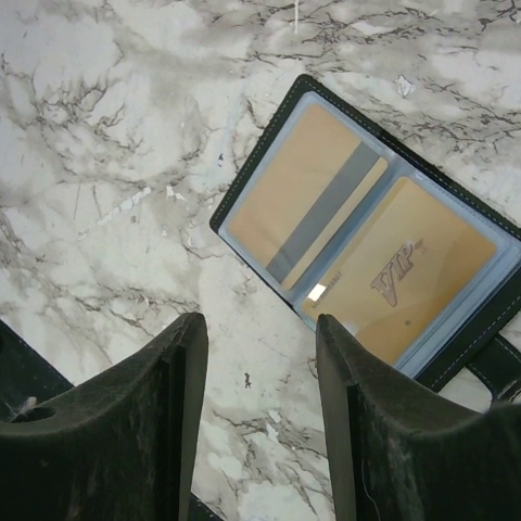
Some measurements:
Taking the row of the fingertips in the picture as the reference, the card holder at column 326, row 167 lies above it.
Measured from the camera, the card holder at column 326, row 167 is 24.1 centimetres away.
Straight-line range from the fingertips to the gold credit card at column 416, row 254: 10.1 centimetres.
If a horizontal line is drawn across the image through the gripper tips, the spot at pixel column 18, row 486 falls below it.
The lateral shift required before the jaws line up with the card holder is 3.1 centimetres right.
